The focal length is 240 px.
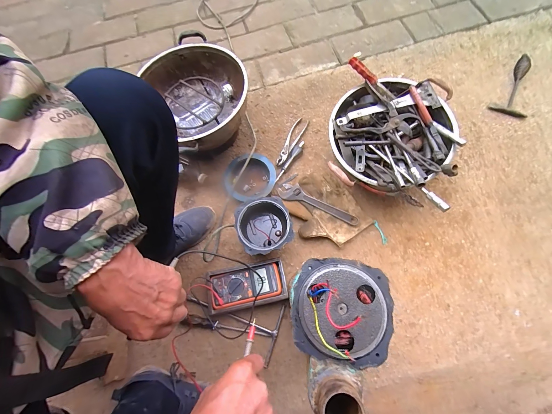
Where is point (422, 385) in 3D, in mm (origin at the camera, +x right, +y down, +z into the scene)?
(364, 442, 583)

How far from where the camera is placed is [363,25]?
93.8 cm

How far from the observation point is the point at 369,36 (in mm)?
909

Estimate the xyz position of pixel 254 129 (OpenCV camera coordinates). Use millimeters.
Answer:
(-75, -269, 821)

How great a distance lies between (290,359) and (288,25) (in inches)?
45.87

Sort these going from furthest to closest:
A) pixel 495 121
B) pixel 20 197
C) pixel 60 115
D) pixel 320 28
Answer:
1. pixel 320 28
2. pixel 495 121
3. pixel 60 115
4. pixel 20 197

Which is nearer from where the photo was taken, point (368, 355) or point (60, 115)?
point (60, 115)

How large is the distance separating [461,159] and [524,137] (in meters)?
0.216

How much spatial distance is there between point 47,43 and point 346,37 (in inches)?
48.70

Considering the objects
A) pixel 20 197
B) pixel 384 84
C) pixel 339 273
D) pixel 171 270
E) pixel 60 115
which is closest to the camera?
pixel 20 197

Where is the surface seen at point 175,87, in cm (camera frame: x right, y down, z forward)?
(-32.0, -37.8, 74.6)

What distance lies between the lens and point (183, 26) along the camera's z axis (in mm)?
963

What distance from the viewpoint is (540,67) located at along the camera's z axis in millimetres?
824

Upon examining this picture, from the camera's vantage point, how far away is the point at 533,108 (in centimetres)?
77.8

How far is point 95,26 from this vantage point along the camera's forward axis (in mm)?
931

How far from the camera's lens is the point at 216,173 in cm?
76.5

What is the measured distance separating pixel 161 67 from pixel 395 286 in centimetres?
94.3

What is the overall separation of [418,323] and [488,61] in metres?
0.943

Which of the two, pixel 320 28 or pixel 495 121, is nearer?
pixel 495 121

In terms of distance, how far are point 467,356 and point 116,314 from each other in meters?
0.768

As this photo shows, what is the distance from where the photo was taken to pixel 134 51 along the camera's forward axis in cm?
96.1

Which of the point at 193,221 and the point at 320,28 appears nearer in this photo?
the point at 193,221

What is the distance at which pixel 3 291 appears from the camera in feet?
0.957
